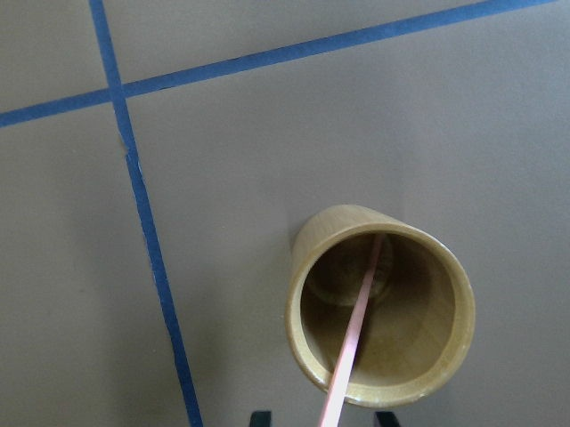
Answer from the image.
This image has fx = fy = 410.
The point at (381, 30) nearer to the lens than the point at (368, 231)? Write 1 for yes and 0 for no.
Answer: 0
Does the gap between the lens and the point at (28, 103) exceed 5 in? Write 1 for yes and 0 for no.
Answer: 1
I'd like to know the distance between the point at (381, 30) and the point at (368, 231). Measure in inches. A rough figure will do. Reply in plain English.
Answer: Somewhere around 7 in.
